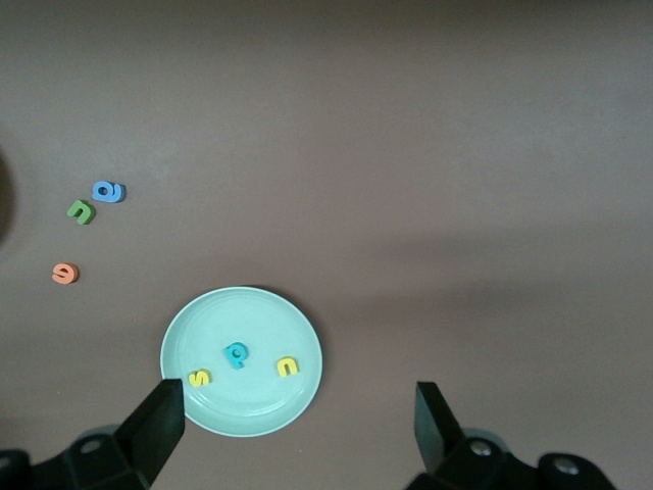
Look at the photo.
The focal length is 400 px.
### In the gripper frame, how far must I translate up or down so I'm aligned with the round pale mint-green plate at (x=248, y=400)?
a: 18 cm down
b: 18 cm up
a

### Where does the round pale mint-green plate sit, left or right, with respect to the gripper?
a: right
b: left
b

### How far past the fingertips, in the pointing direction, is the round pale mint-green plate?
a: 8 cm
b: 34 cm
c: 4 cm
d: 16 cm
b

